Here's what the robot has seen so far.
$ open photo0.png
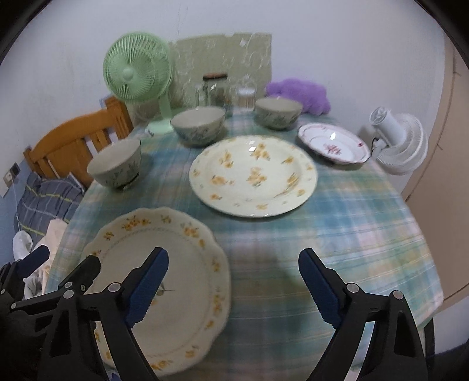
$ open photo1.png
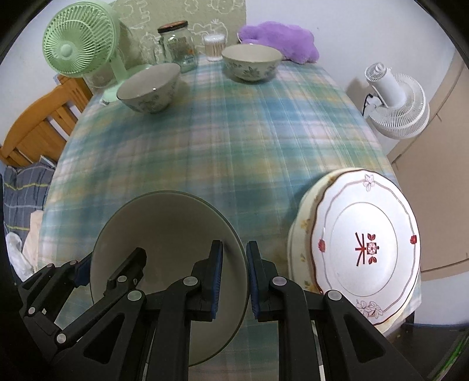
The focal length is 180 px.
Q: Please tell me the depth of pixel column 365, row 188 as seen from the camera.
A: Roughly 173 millimetres.
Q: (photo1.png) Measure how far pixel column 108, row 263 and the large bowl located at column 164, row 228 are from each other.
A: Roughly 60 millimetres.
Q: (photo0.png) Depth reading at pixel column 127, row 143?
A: Roughly 323 millimetres.
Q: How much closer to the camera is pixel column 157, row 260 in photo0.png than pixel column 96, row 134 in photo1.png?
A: 190 millimetres.
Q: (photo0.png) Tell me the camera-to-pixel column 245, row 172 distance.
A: Roughly 316 millimetres.
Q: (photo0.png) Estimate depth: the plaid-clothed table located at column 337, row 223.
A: Roughly 235 millimetres.
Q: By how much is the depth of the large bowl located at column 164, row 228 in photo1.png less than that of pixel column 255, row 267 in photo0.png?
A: 64 millimetres.
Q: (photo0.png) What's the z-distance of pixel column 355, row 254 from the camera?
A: Roughly 199 millimetres.
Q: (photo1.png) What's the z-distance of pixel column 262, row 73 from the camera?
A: Roughly 276 millimetres.
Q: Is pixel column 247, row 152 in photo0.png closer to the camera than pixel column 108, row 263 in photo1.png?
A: Nope.
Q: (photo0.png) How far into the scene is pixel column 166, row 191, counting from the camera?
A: Roughly 303 millimetres.
